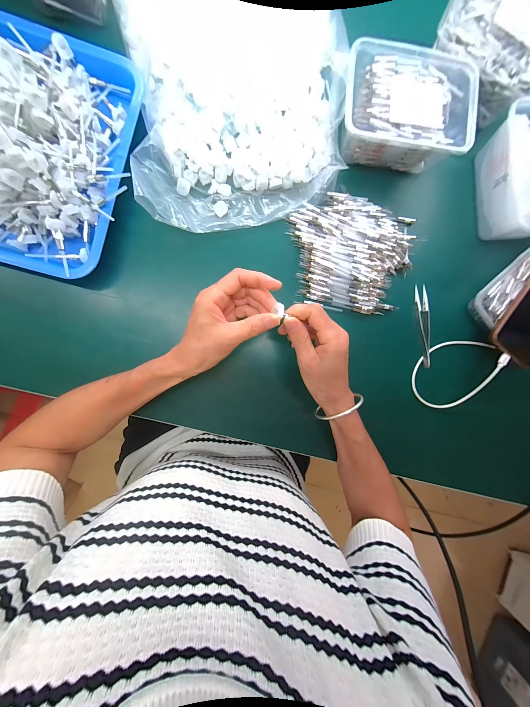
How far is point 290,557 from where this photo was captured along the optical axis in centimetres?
20.9

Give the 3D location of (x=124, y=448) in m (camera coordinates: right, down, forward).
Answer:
(-0.280, 0.189, 0.458)

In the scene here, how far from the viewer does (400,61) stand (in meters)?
0.294

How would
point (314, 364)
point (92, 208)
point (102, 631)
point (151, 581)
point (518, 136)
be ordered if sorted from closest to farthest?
point (102, 631) < point (151, 581) < point (314, 364) < point (92, 208) < point (518, 136)

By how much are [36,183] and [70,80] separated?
5.79 inches

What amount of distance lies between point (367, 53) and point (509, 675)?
8.072 ft

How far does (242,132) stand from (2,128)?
0.878 feet

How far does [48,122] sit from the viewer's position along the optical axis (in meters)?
0.267

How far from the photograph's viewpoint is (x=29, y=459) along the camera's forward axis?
0.778ft

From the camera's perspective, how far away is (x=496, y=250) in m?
0.362

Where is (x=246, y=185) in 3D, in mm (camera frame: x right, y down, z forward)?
(-26, -236, 324)

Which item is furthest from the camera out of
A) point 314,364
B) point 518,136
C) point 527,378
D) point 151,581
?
point 527,378

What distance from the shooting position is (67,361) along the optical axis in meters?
0.312

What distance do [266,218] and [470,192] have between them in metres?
0.337

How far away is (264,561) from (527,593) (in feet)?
6.524

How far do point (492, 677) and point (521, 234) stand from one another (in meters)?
2.239

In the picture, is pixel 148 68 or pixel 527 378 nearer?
pixel 148 68

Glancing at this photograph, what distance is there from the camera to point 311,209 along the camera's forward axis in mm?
330

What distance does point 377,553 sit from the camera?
245mm

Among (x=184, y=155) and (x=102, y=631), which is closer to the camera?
(x=102, y=631)

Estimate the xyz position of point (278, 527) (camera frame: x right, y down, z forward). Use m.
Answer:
(0.014, 0.175, 0.231)

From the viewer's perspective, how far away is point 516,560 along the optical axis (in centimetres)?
130.1

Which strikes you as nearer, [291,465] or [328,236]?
[328,236]
